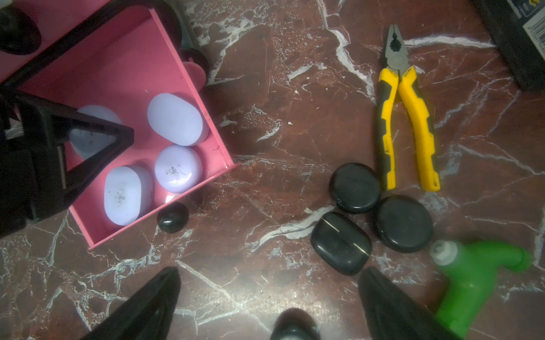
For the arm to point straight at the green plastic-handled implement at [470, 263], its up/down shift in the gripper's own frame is 48 millimeters down.
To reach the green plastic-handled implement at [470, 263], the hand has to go right.
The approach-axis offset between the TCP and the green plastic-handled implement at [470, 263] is 46 millimeters.
